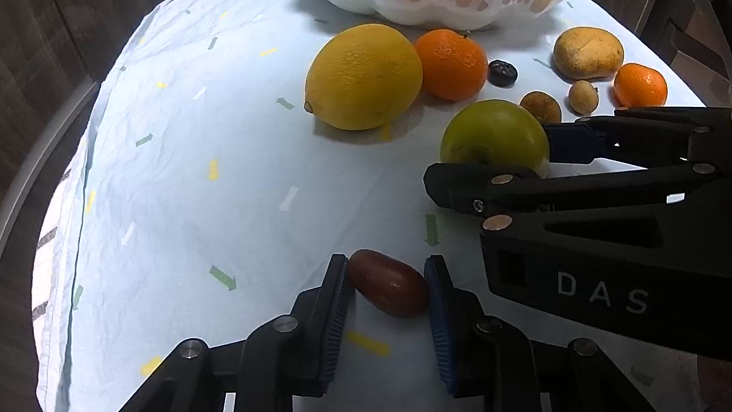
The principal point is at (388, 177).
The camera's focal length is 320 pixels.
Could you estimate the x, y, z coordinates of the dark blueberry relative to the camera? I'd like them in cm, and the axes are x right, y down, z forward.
(7.7, -7.3, 19.7)

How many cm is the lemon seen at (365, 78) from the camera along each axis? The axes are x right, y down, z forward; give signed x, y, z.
(-1.0, -4.8, 14.2)

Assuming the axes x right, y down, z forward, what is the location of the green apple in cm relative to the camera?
(4.0, -2.0, 12.0)

